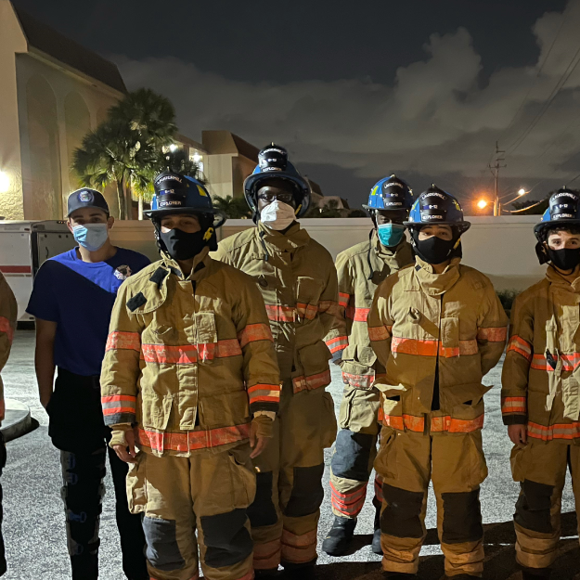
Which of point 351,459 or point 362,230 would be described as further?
point 362,230

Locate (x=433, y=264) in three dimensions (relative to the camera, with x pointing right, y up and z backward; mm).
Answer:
(820, 147, -3648)

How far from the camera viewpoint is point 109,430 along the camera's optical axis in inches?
145

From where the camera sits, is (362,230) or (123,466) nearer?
(123,466)

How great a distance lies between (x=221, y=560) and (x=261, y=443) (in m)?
0.62

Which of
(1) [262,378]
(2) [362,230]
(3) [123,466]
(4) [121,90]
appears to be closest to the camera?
(1) [262,378]

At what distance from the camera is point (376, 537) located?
4.37 meters

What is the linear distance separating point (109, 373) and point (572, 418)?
2.46 m

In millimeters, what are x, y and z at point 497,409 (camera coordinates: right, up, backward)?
(2746, -1581, -8286)

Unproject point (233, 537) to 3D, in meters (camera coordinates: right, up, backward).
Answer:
(-0.28, -1.25, -3.25)

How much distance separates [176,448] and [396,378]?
1.27 m

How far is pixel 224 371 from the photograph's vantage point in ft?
10.7

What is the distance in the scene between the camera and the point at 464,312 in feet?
11.6

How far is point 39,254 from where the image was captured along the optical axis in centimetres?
1902

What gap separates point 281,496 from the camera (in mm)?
3835

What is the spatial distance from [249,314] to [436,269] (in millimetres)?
1110

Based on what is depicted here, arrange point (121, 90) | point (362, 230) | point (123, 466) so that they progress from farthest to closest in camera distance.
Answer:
point (121, 90)
point (362, 230)
point (123, 466)

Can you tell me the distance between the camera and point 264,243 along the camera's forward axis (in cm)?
394

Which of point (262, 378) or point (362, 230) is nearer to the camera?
point (262, 378)

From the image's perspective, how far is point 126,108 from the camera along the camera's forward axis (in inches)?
1079

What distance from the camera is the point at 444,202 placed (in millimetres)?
3606

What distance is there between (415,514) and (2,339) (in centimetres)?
244

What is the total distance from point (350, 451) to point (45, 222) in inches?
673
